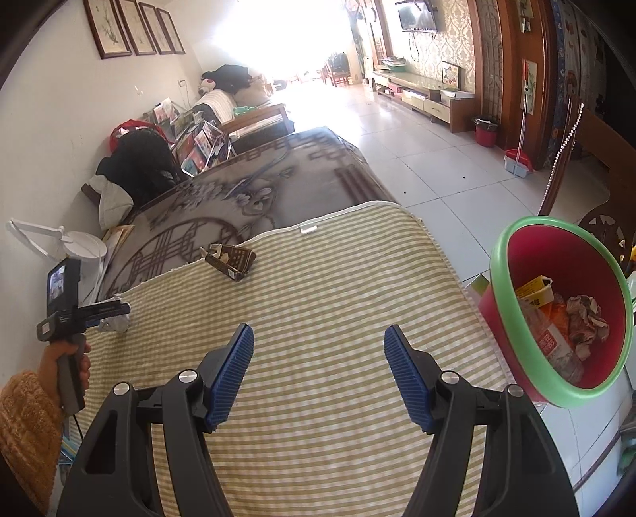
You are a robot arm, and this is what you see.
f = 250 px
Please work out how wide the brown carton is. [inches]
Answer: 1.7 inches
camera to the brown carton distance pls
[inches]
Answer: 13.3 inches
